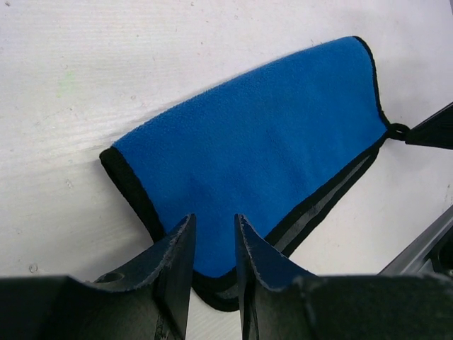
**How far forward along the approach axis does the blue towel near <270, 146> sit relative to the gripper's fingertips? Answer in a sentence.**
Projected onto the approach axis, the distance from the fingertips to the blue towel near <270, 146> comes to 8.5 cm.

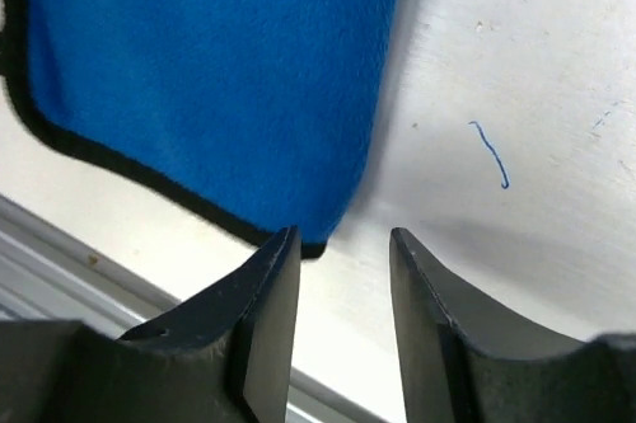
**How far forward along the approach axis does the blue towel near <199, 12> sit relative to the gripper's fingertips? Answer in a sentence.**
Projected onto the approach axis, the distance from the fingertips to the blue towel near <199, 12> comes to 5.9 cm.

